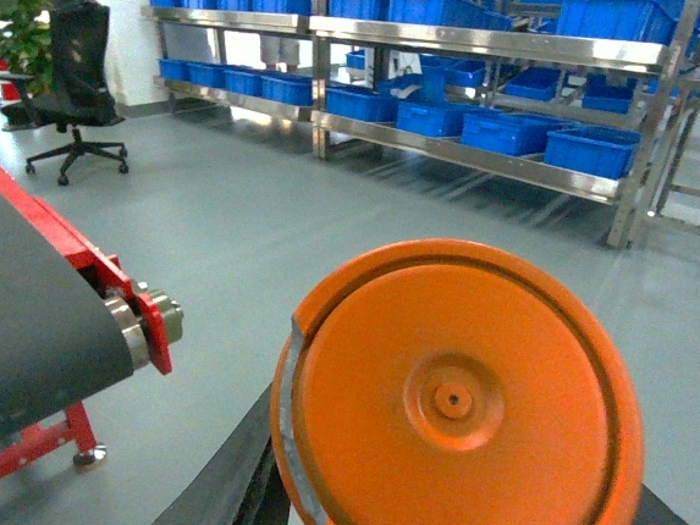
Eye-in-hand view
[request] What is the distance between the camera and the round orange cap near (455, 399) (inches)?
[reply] 2.6 inches
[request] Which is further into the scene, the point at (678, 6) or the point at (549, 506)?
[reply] the point at (678, 6)
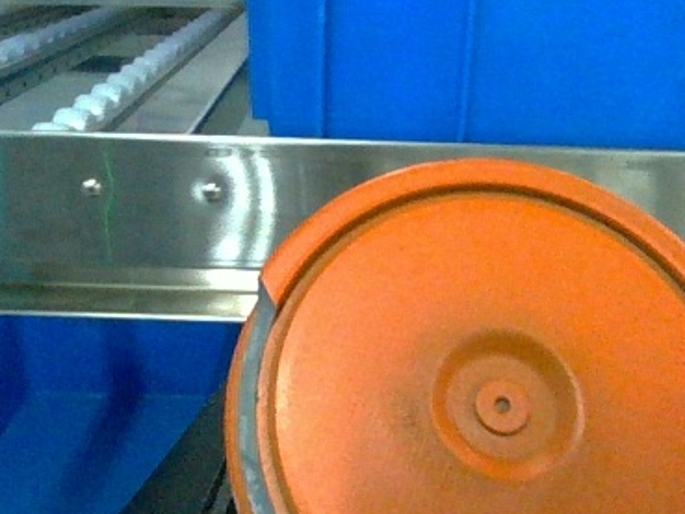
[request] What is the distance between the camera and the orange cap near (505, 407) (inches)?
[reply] 2.5 inches
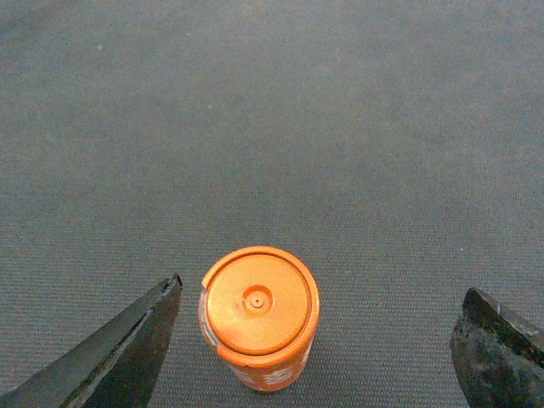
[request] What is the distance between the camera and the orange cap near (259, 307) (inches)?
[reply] 5.0 inches
